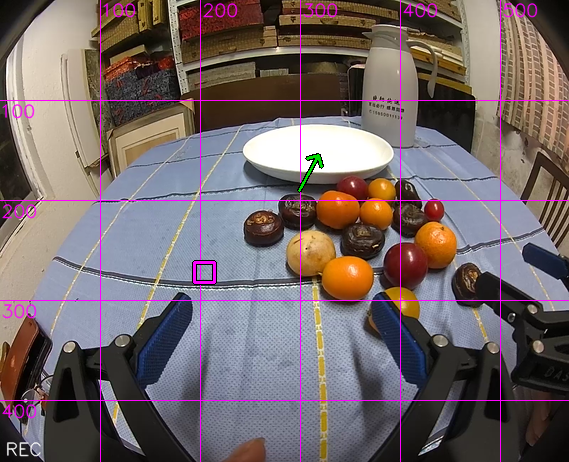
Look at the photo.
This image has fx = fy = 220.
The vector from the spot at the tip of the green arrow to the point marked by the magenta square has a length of 0.290 metres.
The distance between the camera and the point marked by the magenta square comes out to 0.204 metres.
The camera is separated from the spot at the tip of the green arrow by 0.379 metres.
